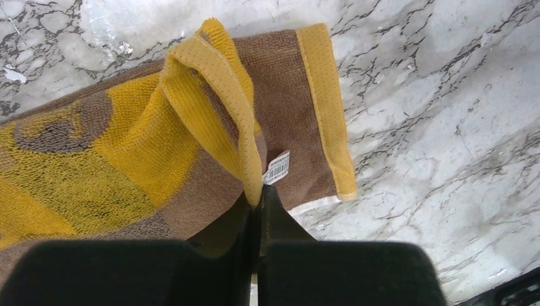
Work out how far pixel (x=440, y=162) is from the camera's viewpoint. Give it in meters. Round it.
The estimated depth of pixel (x=440, y=162) from the camera is 0.23 m.
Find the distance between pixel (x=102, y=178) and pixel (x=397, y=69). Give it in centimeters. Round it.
The direct distance between pixel (x=102, y=178) and pixel (x=397, y=69) works out to 19 cm.
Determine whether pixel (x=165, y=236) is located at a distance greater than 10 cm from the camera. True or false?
True.
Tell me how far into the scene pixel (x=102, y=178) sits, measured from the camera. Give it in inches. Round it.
From the lens, pixel (x=102, y=178) is about 6 in away.
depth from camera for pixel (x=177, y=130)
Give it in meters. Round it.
From the lens, pixel (x=177, y=130) is about 0.14 m away.
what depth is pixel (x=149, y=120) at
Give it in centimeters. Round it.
Pixel (x=149, y=120) appears at a camera distance of 13 cm.
